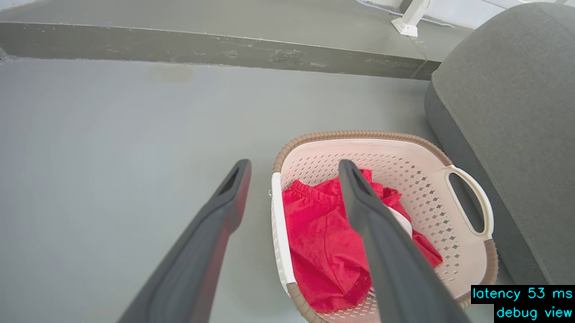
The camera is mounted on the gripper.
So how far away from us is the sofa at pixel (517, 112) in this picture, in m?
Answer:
around 0.345 metres
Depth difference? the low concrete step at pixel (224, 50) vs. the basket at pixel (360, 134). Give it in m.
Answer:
around 0.166 metres
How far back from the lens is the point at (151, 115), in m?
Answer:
around 0.406 metres
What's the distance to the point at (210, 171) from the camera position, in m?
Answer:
around 0.382 metres
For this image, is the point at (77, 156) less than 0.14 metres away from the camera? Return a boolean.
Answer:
false
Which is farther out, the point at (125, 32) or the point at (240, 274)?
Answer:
the point at (125, 32)
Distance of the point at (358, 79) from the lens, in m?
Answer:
around 0.615 metres
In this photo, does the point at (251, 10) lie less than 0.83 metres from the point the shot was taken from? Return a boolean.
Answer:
true
